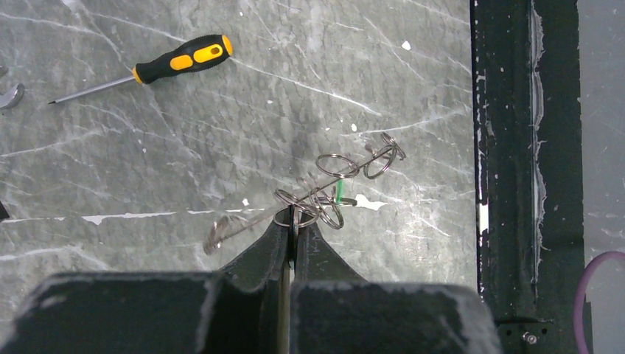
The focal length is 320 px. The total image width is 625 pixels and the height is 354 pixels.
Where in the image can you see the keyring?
(244,223)

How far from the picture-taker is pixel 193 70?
32.6cm

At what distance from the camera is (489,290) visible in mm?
356

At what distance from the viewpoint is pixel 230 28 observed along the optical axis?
1.117 feet

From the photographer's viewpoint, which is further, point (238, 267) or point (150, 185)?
point (150, 185)

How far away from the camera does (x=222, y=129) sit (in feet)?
1.126

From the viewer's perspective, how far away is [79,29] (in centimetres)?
33.6

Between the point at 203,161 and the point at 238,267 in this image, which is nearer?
the point at 238,267

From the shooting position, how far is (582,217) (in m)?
0.354

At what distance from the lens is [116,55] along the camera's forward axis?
0.338 m

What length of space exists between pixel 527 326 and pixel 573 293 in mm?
65

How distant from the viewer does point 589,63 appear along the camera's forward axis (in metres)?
0.350

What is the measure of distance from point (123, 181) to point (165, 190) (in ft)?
0.152

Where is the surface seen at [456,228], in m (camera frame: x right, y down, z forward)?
(0.162, 0.055, 0.354)

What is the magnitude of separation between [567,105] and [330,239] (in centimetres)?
30.3

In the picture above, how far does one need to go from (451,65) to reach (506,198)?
0.529ft

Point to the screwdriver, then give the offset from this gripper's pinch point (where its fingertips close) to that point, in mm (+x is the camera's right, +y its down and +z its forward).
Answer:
(180, 60), offset (-124, -136, 166)

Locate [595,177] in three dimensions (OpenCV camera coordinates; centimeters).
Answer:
(31.9, -0.2, 35.3)
